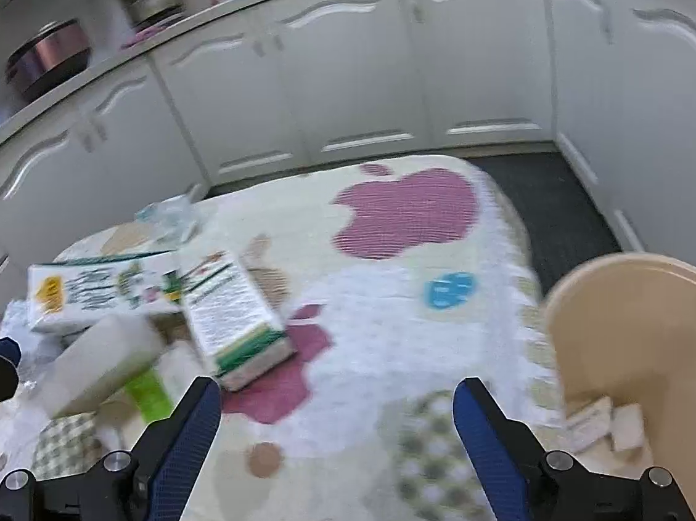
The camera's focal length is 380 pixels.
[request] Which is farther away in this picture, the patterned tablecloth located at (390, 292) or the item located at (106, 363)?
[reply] The patterned tablecloth is farther.
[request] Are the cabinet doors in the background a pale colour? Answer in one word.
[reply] Yes
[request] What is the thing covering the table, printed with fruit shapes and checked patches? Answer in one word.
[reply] Tablecloth
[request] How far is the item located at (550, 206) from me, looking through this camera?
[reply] About 99.4 cm.
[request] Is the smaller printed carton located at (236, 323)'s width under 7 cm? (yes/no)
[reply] Yes.
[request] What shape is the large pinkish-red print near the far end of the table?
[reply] It is shaped like an apple with a bite taken out of it.
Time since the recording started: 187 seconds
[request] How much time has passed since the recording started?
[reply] 187 seconds have passed since the recording started.
